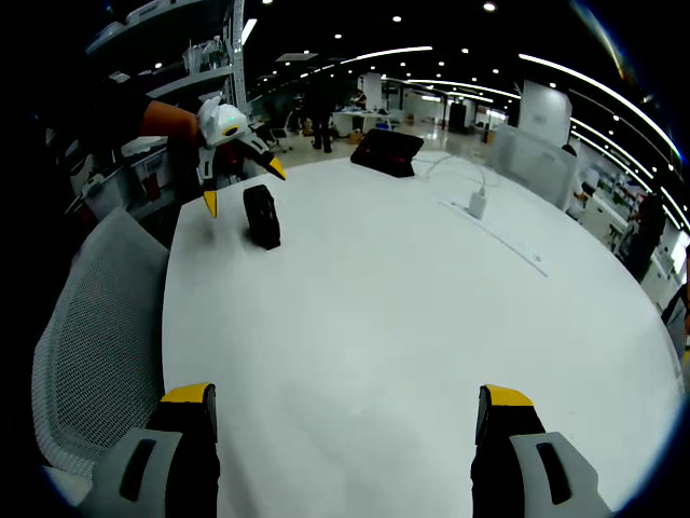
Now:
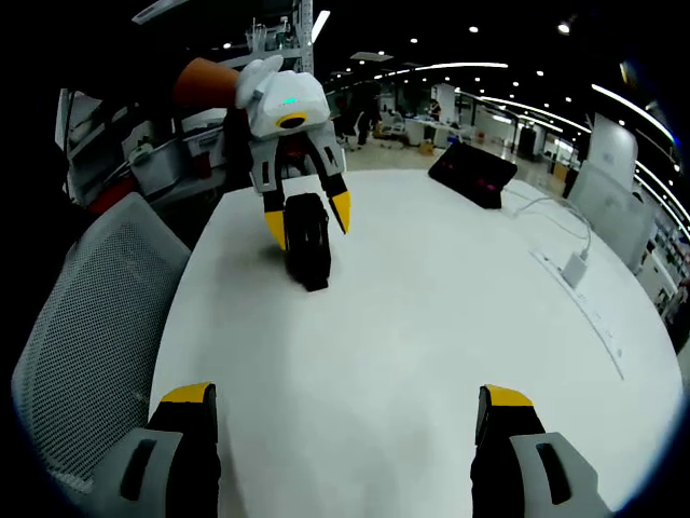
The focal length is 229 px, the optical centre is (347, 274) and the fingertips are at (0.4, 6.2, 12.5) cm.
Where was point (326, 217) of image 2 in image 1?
[273, 197]
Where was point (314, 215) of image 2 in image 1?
[264, 196]
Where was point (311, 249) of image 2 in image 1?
[265, 223]
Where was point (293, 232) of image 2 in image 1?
[252, 210]
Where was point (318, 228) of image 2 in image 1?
[268, 205]
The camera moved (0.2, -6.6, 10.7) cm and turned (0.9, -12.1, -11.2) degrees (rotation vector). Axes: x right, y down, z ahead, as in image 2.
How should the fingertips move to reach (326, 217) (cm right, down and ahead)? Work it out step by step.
Match in image 1: (273, 197)
Lens distortion: too large to triangulate
Depth ≈ 24.7 cm
Right of the camera ≈ -2.4 cm
Down from the camera ≈ -6.4 cm
From the fingertips = (right, down, depth) - fingertips = (-2.4, -6.4, 24.7) - (0.4, 6.2, 12.5) = (-2.8, -12.6, 12.2) cm
Between the fingers? no
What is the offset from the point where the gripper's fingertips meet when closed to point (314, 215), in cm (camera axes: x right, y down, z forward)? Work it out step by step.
Match in image 1: (264, 196)
Lens distortion: too large to triangulate
Depth ≈ 24.0 cm
Right of the camera ≈ -3.6 cm
Down from the camera ≈ -6.5 cm
From the fingertips = (right, down, depth) - fingertips = (-3.6, -6.5, 24.0) - (0.4, 6.2, 12.5) = (-4.0, -12.7, 11.5) cm
Between the fingers? no
